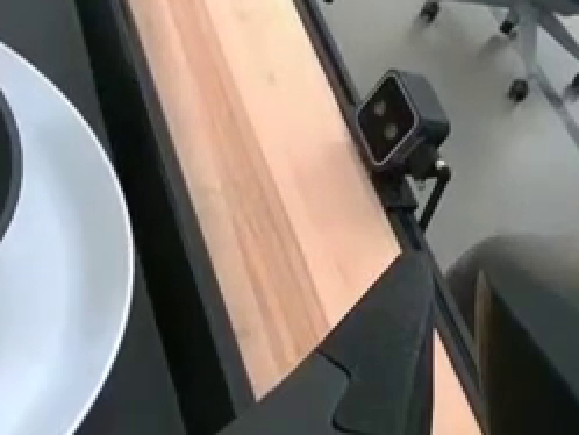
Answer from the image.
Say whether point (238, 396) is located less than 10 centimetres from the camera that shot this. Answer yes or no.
no
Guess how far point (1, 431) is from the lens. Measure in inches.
10.6 inches
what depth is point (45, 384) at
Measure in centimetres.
28.2 centimetres
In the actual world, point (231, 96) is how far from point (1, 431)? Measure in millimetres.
232 millimetres
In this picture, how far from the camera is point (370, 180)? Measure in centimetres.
45.1 centimetres
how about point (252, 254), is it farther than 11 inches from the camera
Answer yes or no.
yes
